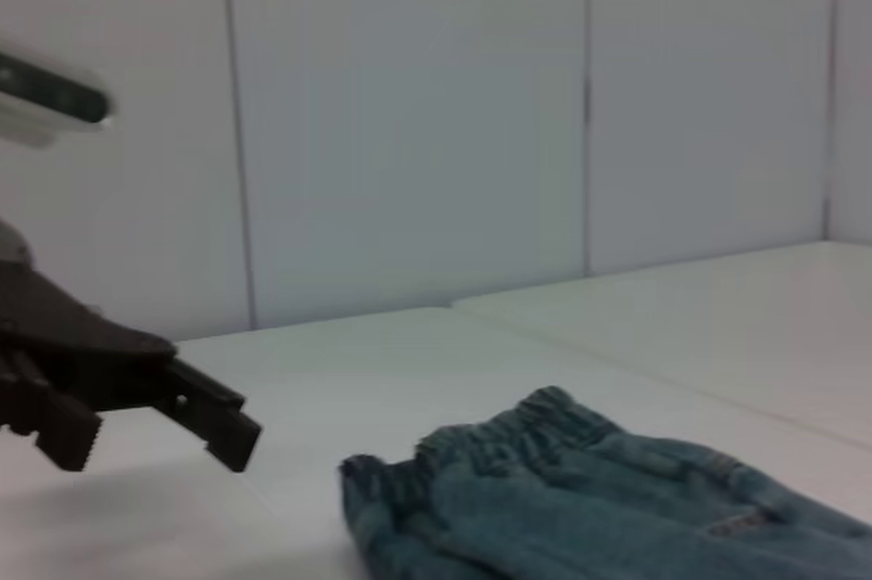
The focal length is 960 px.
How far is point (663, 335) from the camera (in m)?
0.82
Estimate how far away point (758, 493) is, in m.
0.46
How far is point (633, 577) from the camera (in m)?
0.40
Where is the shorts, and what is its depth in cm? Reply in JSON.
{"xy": [620, 532], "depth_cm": 43.4}
